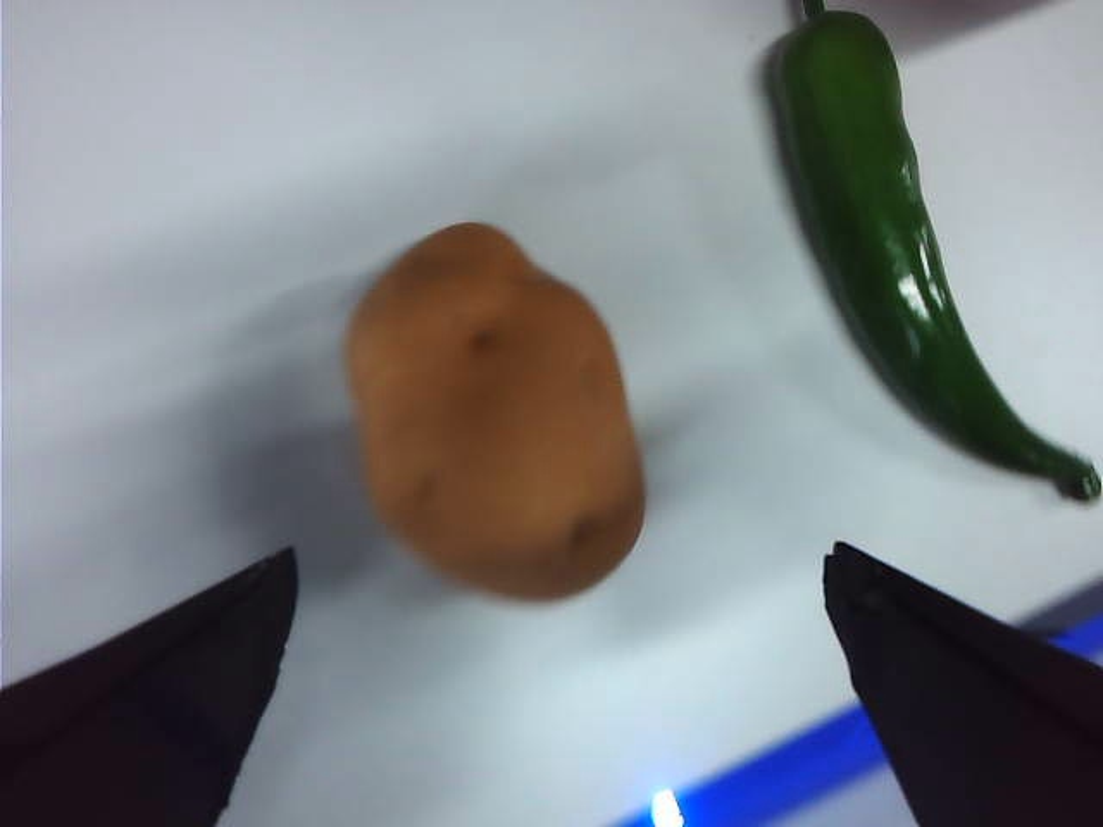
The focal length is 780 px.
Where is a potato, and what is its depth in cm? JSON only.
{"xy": [504, 464], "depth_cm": 16.4}
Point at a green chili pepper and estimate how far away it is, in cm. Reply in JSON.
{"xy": [836, 81], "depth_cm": 22.0}
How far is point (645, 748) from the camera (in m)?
0.227
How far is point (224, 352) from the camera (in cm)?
22.6
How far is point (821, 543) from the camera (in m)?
0.239
